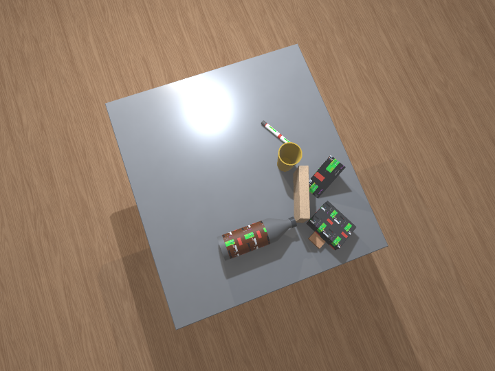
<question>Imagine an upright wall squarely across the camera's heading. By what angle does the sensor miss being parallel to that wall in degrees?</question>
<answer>77°</answer>
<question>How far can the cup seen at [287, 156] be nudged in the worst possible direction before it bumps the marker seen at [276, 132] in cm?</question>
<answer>3 cm</answer>
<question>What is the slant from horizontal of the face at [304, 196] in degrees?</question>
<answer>0°</answer>
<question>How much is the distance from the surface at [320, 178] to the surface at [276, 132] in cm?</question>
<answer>19 cm</answer>
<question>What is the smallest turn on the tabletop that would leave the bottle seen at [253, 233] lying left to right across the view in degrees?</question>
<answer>20°</answer>
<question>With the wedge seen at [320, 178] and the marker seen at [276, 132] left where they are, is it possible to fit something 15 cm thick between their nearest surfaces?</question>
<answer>no</answer>
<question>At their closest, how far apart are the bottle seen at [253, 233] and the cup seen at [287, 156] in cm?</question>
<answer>14 cm</answer>
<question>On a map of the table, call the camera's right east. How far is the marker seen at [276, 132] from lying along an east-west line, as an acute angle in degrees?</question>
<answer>41°</answer>
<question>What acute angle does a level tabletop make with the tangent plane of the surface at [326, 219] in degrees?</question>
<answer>12°</answer>
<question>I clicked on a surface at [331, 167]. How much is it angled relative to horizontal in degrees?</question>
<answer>37°</answer>
